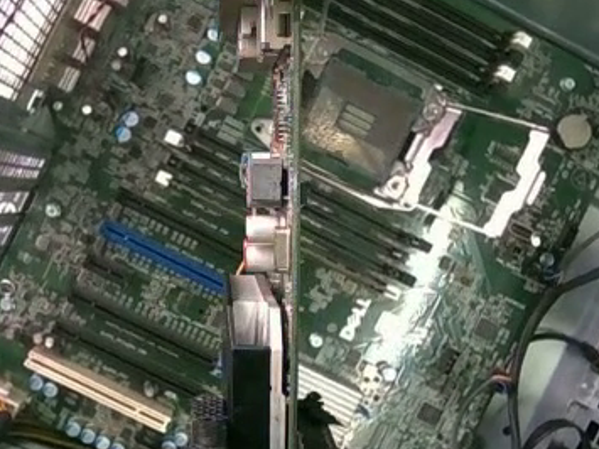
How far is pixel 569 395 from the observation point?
16.48 inches

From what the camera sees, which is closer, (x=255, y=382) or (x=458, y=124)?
(x=255, y=382)

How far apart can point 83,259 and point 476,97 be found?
0.239m

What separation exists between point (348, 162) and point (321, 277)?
6.6 cm

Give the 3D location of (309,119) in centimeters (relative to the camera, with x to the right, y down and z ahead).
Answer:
(0.5, -5.9, 37.4)

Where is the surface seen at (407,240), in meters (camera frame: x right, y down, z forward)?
(0.060, 0.009, 0.384)

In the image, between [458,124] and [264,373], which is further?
[458,124]

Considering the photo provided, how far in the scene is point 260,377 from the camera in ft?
0.448

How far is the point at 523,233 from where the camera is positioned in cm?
38.6

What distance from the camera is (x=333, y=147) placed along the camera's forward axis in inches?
14.82

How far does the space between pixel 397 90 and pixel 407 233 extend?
0.081 metres

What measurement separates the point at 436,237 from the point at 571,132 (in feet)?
0.317

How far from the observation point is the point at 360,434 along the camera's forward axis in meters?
0.386

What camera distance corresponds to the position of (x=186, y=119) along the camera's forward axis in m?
0.366

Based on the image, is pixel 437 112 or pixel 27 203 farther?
pixel 437 112

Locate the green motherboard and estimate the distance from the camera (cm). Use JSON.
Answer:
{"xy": [132, 149], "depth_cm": 36.1}

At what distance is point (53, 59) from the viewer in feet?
1.115

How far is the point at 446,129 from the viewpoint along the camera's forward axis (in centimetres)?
37.5
